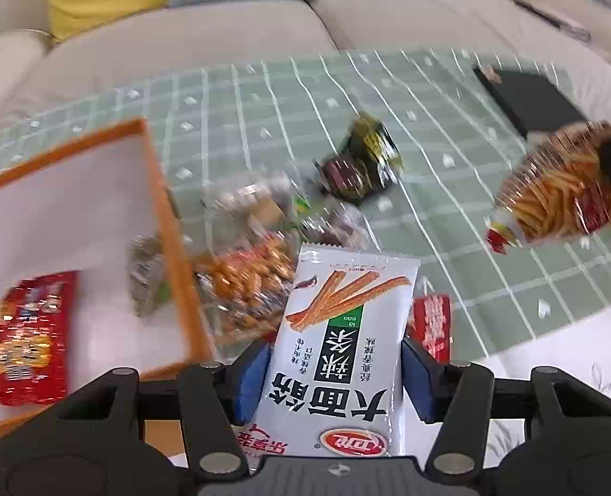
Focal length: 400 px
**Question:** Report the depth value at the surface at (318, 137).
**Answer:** ~0.447m.

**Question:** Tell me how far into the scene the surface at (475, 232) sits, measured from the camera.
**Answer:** ~0.345m.

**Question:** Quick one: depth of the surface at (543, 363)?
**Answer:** ~0.259m.

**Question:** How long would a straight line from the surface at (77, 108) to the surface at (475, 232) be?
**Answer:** ~0.612m.

